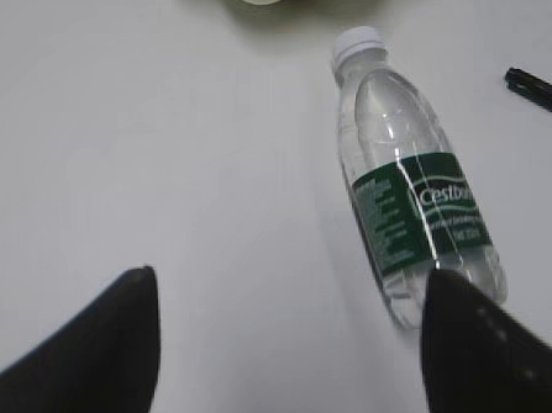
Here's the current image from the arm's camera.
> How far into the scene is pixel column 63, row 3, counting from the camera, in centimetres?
40.7
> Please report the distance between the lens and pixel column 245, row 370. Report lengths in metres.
0.327
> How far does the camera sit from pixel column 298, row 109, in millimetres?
385
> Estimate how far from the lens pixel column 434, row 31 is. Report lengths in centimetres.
41.2
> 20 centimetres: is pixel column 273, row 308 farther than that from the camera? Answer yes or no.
Yes
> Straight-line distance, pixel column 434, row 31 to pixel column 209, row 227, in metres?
0.208
